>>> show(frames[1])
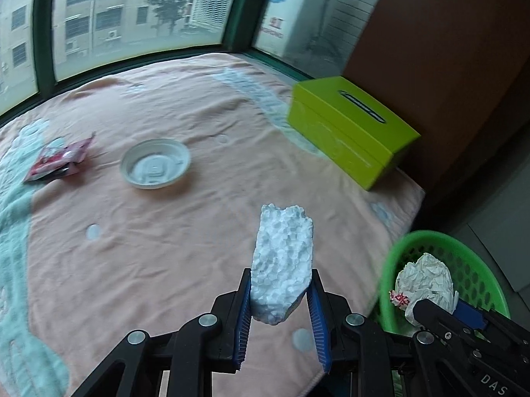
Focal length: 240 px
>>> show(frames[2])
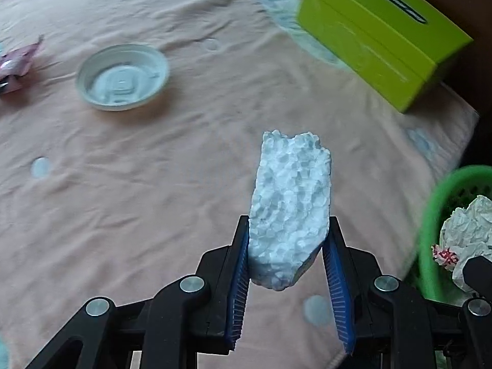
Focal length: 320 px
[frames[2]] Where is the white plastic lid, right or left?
Left.

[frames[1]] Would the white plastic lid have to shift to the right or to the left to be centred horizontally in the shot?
Right.

